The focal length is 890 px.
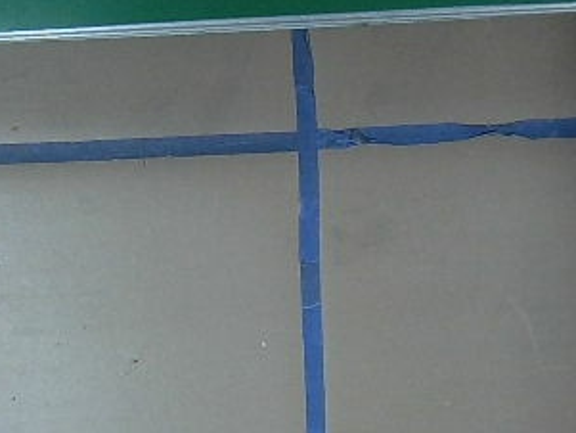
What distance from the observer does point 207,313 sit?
0.461 m

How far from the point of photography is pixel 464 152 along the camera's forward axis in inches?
18.09

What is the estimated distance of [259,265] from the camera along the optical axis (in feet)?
1.509

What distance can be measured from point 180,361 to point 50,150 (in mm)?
128

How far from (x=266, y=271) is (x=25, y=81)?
0.508 feet

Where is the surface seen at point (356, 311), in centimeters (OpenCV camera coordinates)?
(3.6, 5.0, 46.3)

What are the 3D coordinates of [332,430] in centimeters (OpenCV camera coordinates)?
(2.4, 11.4, 46.7)

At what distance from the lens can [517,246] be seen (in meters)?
0.463

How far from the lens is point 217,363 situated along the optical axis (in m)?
0.463

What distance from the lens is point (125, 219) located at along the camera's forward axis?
456 millimetres

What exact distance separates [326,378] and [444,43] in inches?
7.15

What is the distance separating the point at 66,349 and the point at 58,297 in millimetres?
28

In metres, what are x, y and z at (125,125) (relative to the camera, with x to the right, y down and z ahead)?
(-0.083, -0.046, 0.453)

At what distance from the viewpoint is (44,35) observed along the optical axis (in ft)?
1.240

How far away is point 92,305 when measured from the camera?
0.458m

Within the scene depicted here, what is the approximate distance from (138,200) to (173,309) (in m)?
0.059

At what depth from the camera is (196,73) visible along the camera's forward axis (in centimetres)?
45.2

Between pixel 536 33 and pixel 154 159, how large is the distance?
0.203m
